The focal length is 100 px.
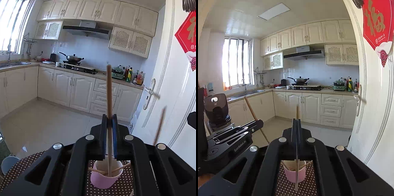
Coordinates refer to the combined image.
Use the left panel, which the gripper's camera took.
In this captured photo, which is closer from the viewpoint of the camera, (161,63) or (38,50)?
(161,63)

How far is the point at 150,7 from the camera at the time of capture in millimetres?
1156

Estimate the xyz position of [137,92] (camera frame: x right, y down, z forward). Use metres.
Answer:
(0.638, -0.084, 1.632)

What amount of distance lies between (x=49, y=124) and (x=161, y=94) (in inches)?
57.57

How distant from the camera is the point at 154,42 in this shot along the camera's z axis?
1414 mm

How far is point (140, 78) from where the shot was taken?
169.3cm

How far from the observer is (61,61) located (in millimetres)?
2093

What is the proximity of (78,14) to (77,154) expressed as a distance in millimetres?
2122

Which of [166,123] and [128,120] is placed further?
[128,120]

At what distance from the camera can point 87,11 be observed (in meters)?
1.421

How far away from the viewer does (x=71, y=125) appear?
1.546 m

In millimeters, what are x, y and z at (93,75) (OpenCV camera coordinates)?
(-83, -359, 1673)

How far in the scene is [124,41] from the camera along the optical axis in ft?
5.337

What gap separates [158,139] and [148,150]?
558mm

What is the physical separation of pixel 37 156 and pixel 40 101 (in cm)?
190.1

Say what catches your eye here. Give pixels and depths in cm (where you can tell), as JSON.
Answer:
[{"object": "loose stick", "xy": [131, 195]}, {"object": "pink cup", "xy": [106, 178], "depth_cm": 20.5}, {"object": "chopstick", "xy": [109, 95]}]

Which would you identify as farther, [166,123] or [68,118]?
[68,118]

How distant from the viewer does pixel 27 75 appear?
1502 mm
